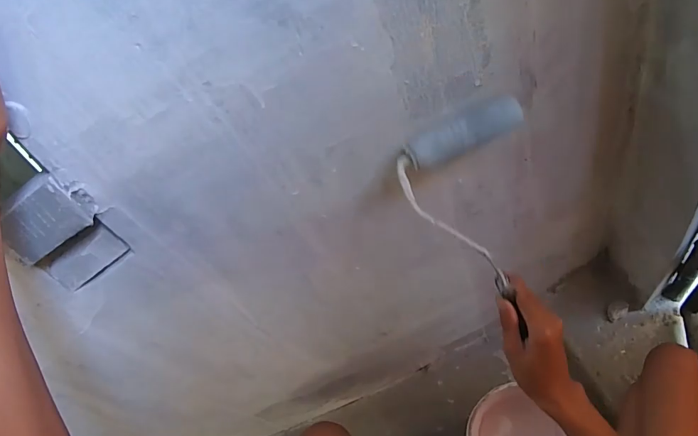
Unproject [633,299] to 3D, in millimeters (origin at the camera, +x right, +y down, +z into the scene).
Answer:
(551, 168, 719)

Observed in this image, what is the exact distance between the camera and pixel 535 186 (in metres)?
0.531

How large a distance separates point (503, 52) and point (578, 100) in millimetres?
143

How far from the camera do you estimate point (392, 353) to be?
760 mm

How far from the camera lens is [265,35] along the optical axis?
29.1cm

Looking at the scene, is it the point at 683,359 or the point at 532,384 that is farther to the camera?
the point at 683,359

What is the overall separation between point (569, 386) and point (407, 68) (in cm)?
36.5

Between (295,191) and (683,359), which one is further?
(683,359)

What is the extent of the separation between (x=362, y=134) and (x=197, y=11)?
7.18 inches

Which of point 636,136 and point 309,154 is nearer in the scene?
point 309,154

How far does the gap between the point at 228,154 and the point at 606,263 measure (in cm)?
78.3

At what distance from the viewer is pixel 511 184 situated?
0.514m

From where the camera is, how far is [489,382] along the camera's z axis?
0.806 m

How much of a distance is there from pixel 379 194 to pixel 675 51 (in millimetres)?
378

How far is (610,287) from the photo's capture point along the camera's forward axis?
30.25 inches

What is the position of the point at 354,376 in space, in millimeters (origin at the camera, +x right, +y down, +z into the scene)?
(6, 292, 775)

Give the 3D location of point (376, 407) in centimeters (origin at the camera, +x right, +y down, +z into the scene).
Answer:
(4.8, 38.7, 83.9)

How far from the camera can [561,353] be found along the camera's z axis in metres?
0.414

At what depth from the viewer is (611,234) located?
722 mm

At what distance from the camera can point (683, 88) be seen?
37.8cm

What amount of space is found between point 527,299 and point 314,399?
1.691 feet
